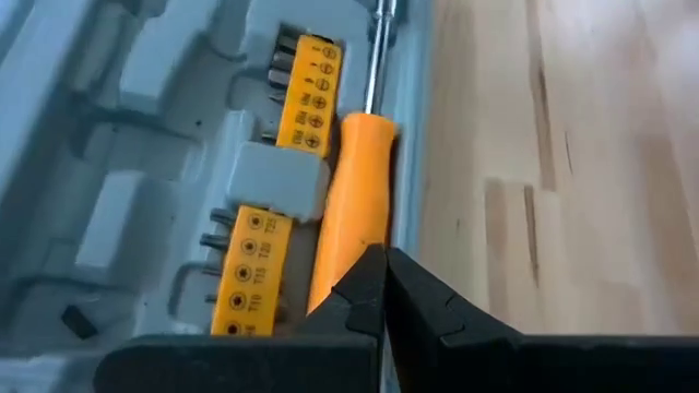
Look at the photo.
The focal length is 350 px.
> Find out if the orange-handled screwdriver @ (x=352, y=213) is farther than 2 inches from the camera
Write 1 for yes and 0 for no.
1
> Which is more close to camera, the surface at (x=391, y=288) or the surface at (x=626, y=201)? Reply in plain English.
The surface at (x=391, y=288) is closer to the camera.
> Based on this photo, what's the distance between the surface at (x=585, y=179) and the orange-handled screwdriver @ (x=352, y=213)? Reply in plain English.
Close to 5.5 inches.
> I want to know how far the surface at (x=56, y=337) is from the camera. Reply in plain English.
Around 3.8 inches.
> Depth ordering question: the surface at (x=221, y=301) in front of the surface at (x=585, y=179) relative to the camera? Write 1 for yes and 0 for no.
1
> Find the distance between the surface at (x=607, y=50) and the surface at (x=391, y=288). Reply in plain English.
Straight line: 8.8 inches.
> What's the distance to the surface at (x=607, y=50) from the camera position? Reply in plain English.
That's 8.4 inches.
